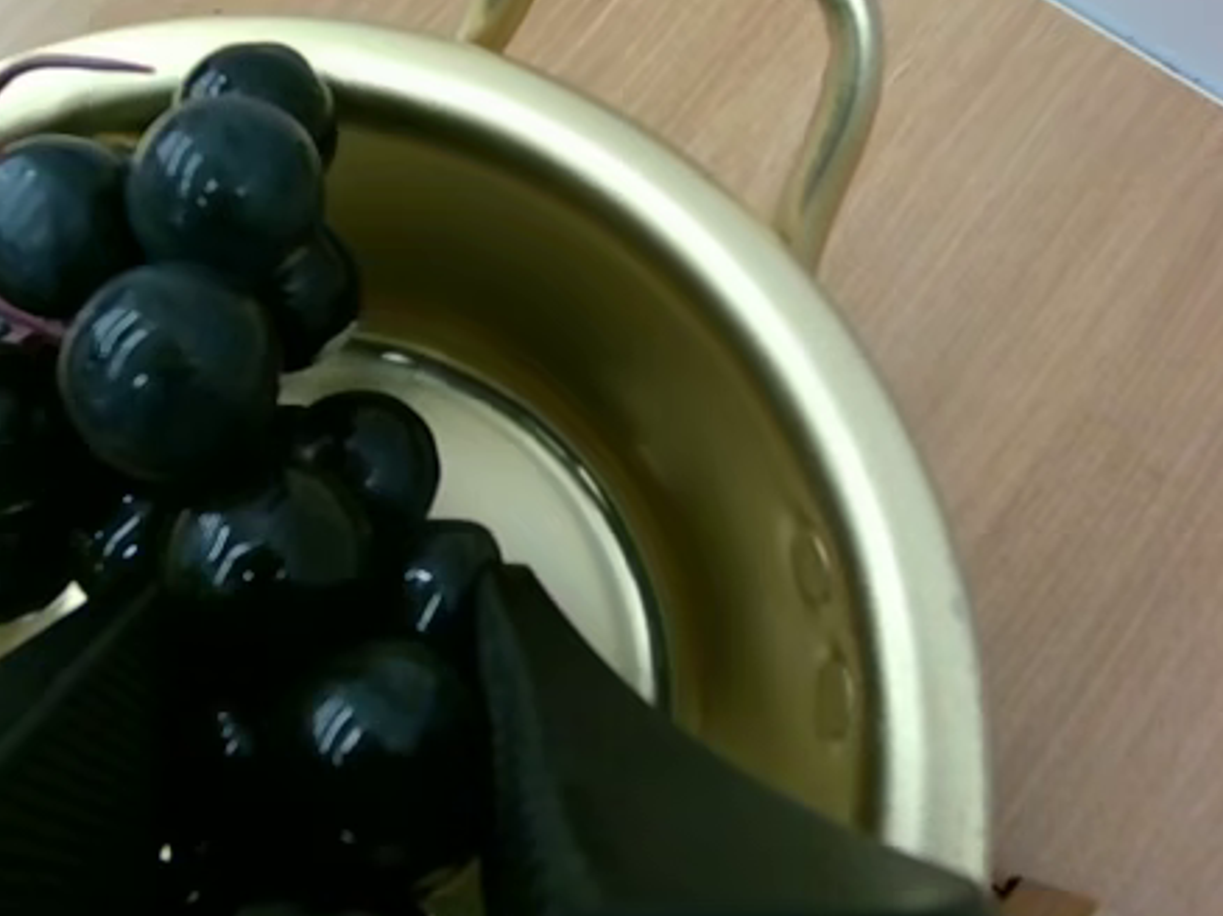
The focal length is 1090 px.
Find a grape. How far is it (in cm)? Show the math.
Location: (168, 364)
Edge pixels: (57, 372), (277, 372)
Size in pixels = 277 − 57 = 220 px
Physical size ≈ 2.0 cm
Depth = focal length × physical size ÷ size in pixels = 1090 × 2.0 ÷ 220 = 9.9 cm
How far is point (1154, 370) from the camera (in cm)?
19.5
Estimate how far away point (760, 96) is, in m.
0.219
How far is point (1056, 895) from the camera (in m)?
0.153
